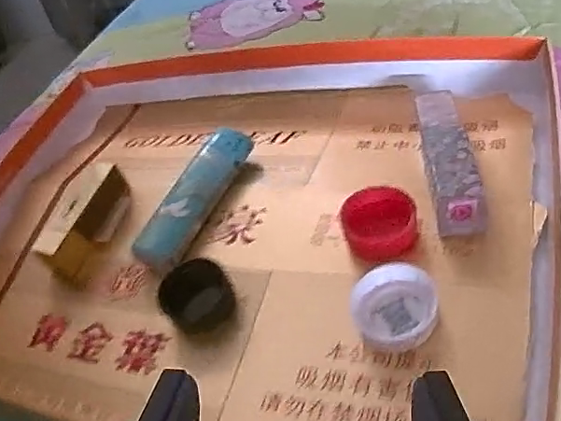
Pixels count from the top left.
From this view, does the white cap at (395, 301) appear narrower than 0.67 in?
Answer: no
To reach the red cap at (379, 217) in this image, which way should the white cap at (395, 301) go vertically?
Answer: up
